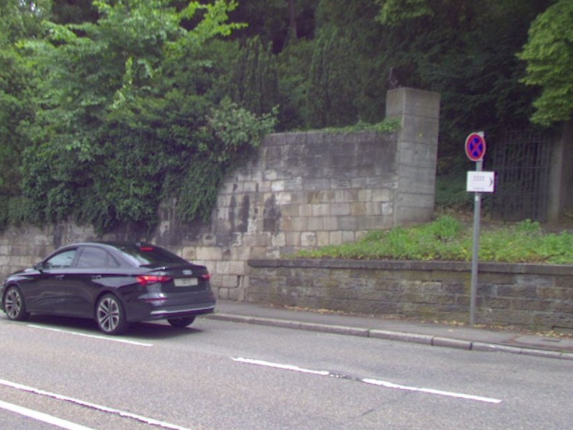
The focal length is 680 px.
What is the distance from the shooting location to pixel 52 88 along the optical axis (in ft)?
54.4

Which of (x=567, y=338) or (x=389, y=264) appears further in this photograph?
(x=389, y=264)

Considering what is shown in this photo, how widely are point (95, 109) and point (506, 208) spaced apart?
10489 mm

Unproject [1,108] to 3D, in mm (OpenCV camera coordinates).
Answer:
(-8391, -3054, 19026)

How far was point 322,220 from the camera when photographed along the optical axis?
13.8m

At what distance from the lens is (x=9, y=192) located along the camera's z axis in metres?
19.3

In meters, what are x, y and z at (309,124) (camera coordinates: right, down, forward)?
(0.44, -1.90, 15.00)

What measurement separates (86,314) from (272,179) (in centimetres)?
516

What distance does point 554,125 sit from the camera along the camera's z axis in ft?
55.0

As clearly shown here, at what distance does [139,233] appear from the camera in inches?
636

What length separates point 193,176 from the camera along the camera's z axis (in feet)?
48.1

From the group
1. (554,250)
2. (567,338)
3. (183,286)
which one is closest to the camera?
(183,286)

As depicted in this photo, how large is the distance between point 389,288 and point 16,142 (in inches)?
469

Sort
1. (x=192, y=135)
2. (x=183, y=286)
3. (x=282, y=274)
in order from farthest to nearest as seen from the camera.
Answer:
1. (x=192, y=135)
2. (x=282, y=274)
3. (x=183, y=286)

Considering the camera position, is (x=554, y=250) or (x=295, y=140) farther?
(x=295, y=140)

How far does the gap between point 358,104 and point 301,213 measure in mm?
2498

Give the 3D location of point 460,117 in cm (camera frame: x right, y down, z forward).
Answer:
(435, -244, 1848)

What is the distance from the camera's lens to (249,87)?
575 inches

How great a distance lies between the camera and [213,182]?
47.5 ft

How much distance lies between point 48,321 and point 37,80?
10668mm

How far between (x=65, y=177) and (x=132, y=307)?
819 cm

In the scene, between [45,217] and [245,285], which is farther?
[45,217]

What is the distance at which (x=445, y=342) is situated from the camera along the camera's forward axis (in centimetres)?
1013
